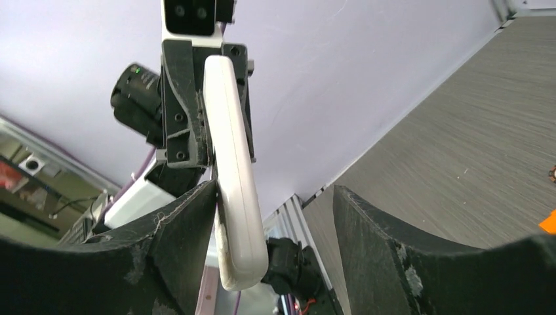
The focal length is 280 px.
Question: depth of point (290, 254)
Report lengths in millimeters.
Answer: Estimated at 527 mm.

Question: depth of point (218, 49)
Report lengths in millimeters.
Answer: Estimated at 238 mm.

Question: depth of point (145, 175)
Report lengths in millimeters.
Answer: Estimated at 367 mm.

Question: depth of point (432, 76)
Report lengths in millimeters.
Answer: Estimated at 754 mm.

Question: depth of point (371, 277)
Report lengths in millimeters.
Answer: Estimated at 89 mm.

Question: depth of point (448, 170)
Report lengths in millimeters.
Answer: Estimated at 540 mm.

